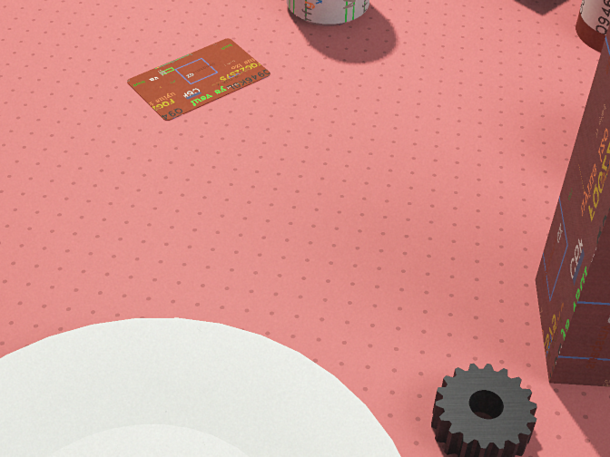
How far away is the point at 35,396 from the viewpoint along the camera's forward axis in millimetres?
464

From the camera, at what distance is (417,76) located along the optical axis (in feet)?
2.178

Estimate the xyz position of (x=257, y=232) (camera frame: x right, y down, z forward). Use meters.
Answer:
(-0.028, 0.002, 0.559)

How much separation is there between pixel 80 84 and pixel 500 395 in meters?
0.362

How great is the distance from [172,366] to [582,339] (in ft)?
0.659

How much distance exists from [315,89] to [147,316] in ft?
0.720

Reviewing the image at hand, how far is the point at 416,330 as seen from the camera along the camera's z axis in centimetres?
51.1

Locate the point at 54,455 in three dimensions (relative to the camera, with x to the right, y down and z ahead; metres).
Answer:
(-0.119, 0.108, 0.451)

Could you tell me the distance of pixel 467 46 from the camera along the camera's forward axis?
689mm

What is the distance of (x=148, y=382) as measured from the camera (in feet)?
1.552

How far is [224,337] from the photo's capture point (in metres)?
0.483

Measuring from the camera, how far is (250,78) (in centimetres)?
65.9

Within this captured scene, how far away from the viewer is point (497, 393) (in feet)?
1.511

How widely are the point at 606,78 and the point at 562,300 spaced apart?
0.379 feet

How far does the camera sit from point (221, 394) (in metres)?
0.469

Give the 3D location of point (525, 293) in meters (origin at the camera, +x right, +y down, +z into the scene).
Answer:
(0.122, 0.036, 0.530)
